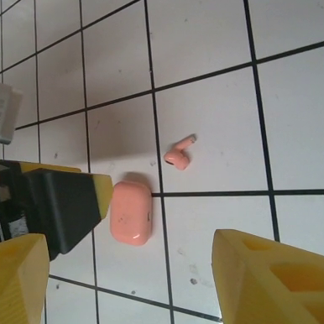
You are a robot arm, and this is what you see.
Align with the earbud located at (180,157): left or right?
It's right for the earbud located at (180,157).
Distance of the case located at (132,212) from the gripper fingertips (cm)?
22 cm.
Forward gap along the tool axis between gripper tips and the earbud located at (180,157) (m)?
I'd say 0.18 m.
